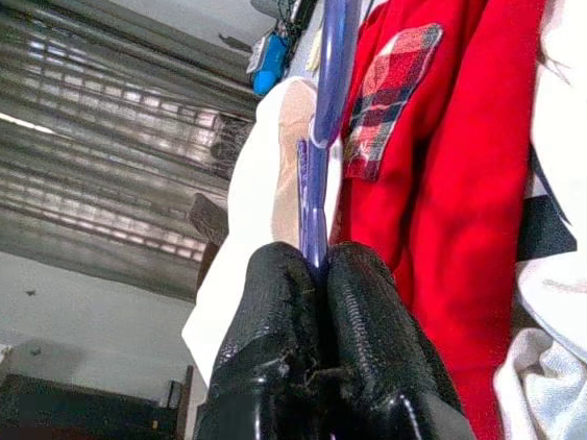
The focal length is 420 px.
> Would the surface at (392, 304) be farther from the viewpoint than the surface at (359, 230)?
(A) No
(B) Yes
A
> Compare the depth of the surface at (362, 206) and the surface at (290, 296); which is closer to the camera?
(A) the surface at (362, 206)
(B) the surface at (290, 296)
B
> distance from the surface at (290, 296) to the surface at (362, 206)?
(A) 9.3 centimetres
(B) 29.5 centimetres
(C) 16.6 centimetres
(D) 5.2 centimetres
C
> Let me check the distance from the surface at (481, 265) to the surface at (392, 304).
(A) 24.1 centimetres
(B) 11.3 centimetres
B
> Tell me how far into the scene the surface at (229, 348) sits, measured from the camera.
(A) 3.9 centimetres
(B) 6.5 centimetres
B
